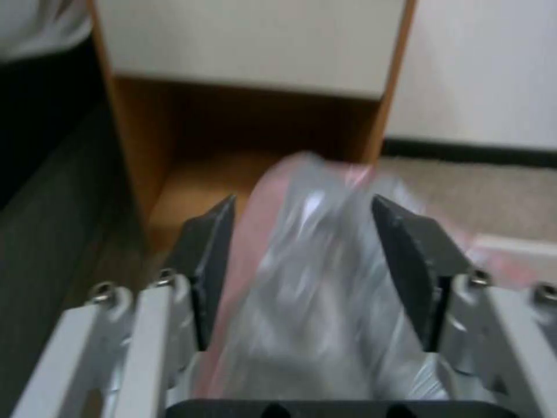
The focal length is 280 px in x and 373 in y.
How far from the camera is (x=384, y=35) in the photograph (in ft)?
1.103

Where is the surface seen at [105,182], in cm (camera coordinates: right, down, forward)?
(-36.9, -4.5, 59.4)

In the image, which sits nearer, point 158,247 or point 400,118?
point 158,247

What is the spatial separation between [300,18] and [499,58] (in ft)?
1.978

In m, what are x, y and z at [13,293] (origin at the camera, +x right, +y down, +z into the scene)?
(-0.357, 0.083, 0.373)

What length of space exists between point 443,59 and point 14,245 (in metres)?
0.857

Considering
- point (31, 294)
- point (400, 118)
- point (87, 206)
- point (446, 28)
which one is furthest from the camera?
point (400, 118)

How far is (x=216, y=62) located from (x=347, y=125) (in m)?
0.304

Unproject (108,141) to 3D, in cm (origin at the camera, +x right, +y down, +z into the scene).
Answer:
(-36.6, -11.1, 59.9)

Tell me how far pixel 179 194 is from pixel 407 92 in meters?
0.576

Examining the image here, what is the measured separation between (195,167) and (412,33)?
538 mm

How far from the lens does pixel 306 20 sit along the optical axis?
332 mm

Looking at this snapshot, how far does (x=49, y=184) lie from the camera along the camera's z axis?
43.7 centimetres

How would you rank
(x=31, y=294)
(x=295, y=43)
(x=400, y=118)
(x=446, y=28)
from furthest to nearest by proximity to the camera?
(x=400, y=118)
(x=446, y=28)
(x=31, y=294)
(x=295, y=43)

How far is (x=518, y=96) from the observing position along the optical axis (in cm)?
70.3

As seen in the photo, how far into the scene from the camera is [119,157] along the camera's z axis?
2.128 feet

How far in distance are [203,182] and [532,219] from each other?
0.798 metres

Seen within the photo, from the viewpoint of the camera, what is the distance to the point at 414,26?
24.88 inches

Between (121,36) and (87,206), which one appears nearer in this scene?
(121,36)

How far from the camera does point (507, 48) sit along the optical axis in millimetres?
647

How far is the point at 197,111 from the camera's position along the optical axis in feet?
2.357

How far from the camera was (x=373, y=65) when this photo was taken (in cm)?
35.5

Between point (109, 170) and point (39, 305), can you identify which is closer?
point (39, 305)
